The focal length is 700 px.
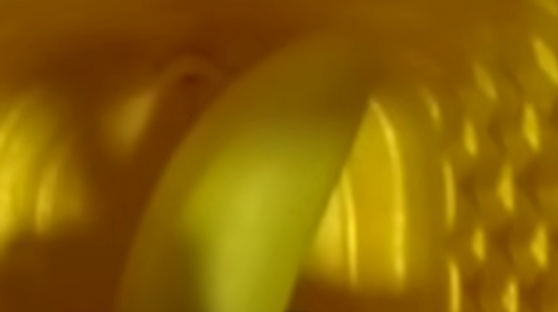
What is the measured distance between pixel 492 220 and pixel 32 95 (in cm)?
12.8

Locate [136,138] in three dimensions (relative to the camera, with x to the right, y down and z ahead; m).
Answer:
(-0.039, -0.005, 0.186)

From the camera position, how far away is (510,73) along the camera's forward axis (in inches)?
6.60

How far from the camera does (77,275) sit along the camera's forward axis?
182 millimetres

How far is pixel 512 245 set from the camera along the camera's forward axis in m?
0.176

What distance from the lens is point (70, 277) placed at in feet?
0.594

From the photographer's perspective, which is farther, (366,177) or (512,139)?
(366,177)

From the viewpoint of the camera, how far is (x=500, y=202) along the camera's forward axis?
179 mm

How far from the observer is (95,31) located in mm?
169

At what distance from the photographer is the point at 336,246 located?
201 mm

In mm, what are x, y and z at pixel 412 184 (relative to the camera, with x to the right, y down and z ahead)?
(40, 8, 204)

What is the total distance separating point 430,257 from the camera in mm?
202

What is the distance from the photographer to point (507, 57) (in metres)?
0.166

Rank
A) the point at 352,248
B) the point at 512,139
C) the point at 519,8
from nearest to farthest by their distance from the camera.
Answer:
the point at 519,8
the point at 512,139
the point at 352,248

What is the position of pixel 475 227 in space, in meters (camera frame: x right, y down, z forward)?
(0.055, 0.019, 0.188)

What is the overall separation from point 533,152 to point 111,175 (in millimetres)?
112

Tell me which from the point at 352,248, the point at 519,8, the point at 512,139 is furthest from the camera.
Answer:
the point at 352,248

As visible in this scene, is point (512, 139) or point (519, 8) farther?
point (512, 139)

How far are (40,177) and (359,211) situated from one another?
0.300 ft

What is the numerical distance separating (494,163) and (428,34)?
0.038 m

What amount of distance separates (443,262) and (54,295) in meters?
0.112

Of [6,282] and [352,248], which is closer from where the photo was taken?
[6,282]

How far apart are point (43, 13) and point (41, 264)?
71 mm
